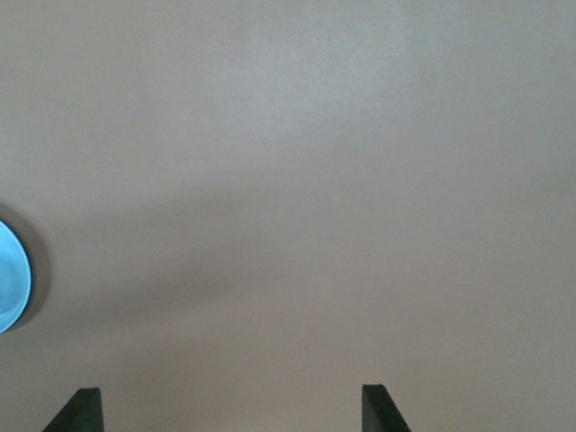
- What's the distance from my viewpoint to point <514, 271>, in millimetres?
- Estimated at 647 mm.
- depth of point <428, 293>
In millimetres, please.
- I'd say 642 mm.
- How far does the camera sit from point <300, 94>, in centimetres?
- Around 57.6 cm.
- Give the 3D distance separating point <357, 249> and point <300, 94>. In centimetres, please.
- They're about 22.3 cm apart.
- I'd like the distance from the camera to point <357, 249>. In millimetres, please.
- 620 mm from the camera.
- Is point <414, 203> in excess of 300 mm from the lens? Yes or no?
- Yes.
